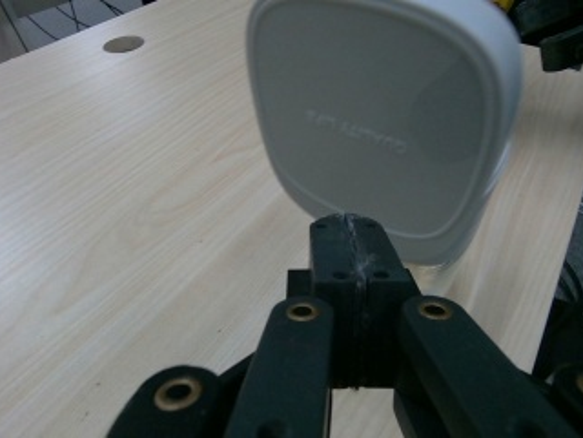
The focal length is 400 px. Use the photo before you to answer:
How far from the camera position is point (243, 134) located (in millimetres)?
356

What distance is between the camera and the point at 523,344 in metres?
0.21

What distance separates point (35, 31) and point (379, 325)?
1.78 meters

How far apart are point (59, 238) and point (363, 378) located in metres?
0.26

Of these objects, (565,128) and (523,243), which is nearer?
(523,243)

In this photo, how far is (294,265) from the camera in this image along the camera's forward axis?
25.4 cm

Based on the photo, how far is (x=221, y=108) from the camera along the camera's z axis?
0.39 meters

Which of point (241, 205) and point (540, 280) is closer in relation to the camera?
point (540, 280)

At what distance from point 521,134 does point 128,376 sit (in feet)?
1.16

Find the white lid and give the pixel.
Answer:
[387, 119]

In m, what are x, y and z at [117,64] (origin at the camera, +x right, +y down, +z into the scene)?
(-0.199, -0.176, 0.461)

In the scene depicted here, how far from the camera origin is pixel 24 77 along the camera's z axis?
446 millimetres

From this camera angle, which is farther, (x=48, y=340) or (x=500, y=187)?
(x=500, y=187)

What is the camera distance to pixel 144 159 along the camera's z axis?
1.105ft

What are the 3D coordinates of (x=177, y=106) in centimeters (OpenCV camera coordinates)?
(-11.1, -11.0, 39.3)

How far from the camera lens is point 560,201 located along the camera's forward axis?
0.28 metres

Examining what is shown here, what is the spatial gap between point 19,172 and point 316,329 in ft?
1.15

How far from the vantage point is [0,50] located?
1.33 m
